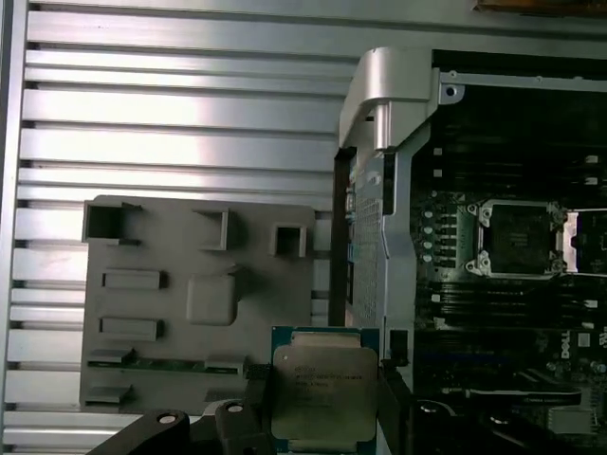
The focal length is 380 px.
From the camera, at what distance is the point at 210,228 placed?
36.7 cm

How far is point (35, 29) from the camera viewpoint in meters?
0.375

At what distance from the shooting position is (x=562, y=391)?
0.950 ft

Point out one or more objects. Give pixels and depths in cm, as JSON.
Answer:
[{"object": "cpu", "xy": [324, 389], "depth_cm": 15.1}]

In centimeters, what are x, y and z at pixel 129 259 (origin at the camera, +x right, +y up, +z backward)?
(-16.7, -2.7, -36.4)

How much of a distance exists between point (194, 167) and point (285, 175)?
0.299 feet

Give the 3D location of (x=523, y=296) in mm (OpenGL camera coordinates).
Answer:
(213, -62, -358)

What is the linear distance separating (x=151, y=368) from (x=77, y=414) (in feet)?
0.324

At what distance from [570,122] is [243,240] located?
289mm

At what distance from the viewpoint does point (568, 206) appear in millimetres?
359

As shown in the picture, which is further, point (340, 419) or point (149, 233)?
point (149, 233)

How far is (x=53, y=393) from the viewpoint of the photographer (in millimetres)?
365

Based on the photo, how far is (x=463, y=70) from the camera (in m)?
0.211

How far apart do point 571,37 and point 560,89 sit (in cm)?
25.7

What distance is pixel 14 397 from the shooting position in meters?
0.364

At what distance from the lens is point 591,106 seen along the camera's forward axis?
239mm

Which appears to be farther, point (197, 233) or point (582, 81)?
point (197, 233)

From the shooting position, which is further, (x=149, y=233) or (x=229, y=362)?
(x=149, y=233)
